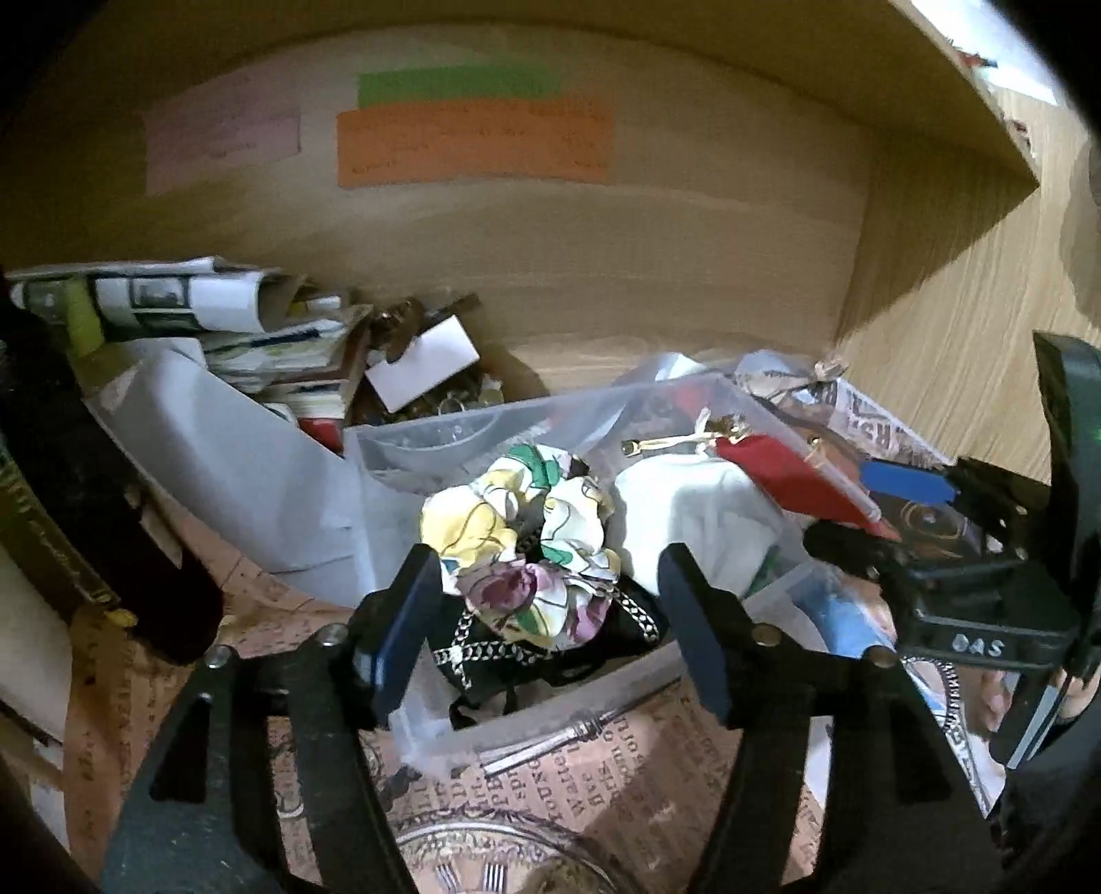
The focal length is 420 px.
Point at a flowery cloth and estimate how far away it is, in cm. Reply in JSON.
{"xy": [517, 538], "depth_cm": 15.2}
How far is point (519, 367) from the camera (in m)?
0.368
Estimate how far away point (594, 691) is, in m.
0.115
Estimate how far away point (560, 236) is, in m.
0.305
